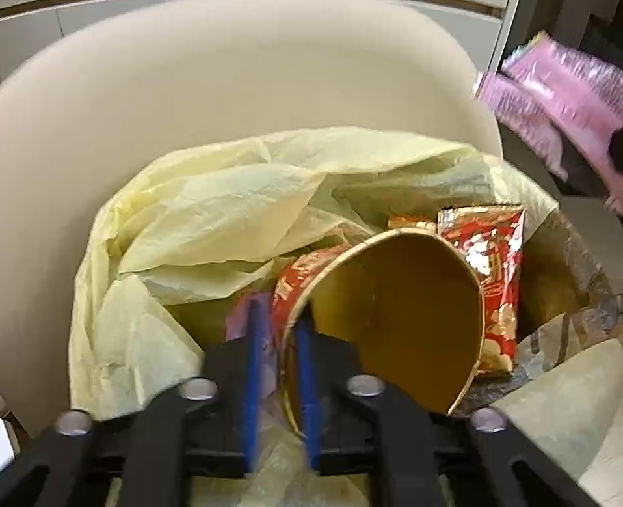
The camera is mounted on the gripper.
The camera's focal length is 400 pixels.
What's the z-distance of the cream chair at (214, 74) from the camera? A rough figure will do. 18cm
dist the cream chair at (214, 74) to the red snack packet at (493, 269)? A rough figure will do. 16cm
How far does the red snack packet at (493, 269) lie from the point of view of this shot? A rough figure will do. 16cm
Relative to the camera, is the spot at (501, 62) farther off than the pale yellow trash bag at (214, 217)? Answer yes or no. yes
Estimate how far from the lens the spot at (211, 183) is. A rough figure will do. 16cm
